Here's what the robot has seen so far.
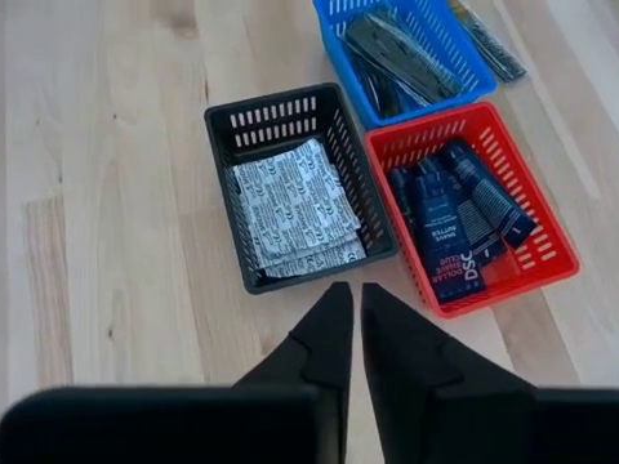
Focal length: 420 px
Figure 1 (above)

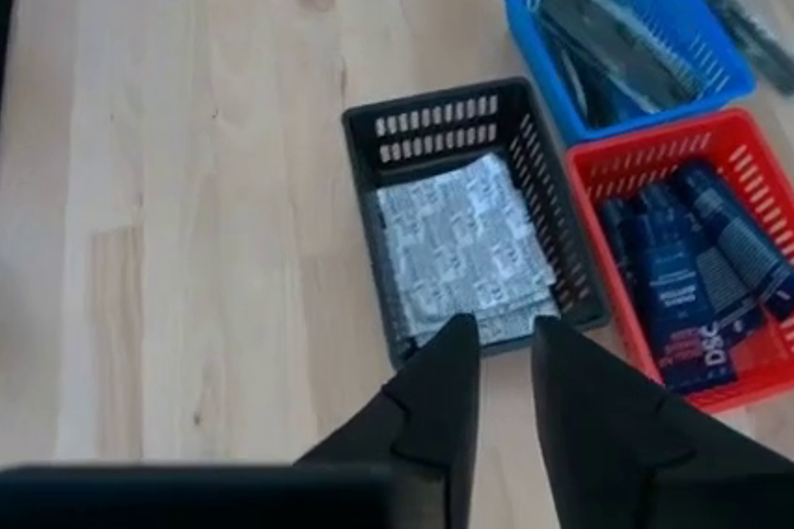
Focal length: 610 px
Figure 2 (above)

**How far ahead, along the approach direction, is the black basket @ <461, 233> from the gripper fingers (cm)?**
24.0 centimetres ahead.

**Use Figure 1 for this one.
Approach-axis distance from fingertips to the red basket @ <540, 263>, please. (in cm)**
The red basket @ <540, 263>: 19.7 centimetres.

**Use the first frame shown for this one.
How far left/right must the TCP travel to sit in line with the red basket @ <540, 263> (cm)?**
Should be 16.0 centimetres right.

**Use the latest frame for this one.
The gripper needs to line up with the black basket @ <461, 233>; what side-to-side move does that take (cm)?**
It's 0.7 centimetres left.

